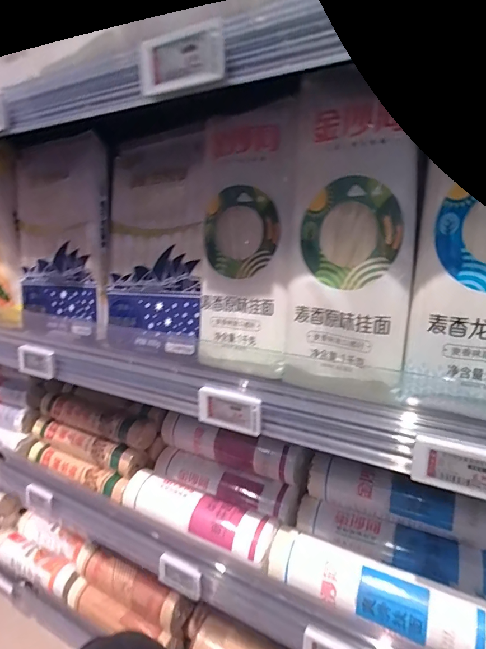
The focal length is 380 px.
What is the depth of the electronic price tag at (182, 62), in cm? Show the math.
Opposite edges: (140, 69), (224, 48)
Actual size: about 6.0 cm
Size in the image = sqrt((224 - 140)^2 + (69 - 48)^2) = 87 px
Distance from the camera = focal length * actual size / size in the image = 380 * 6.0 / 87 = 26.2 cm
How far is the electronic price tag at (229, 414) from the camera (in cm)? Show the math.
Opposite edges: (197, 401), (261, 419)
Actual size: about 6.7 cm
Size in the image = sqrt((261 - 197)^2 + (419 - 401)^2) = 66 px
Distance from the camera = focal length * actual size / size in the image = 380 * 6.7 / 66 = 38.6 cm
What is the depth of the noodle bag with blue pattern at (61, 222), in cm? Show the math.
Opposite edges: (75, 135), (75, 335)
Actual size: about 28.1 cm
Size in the image = 335 - 135 = 200 px
Distance from the camera = focal length * actual size / size in the image = 380 * 28.1 / 200 = 53.4 cm
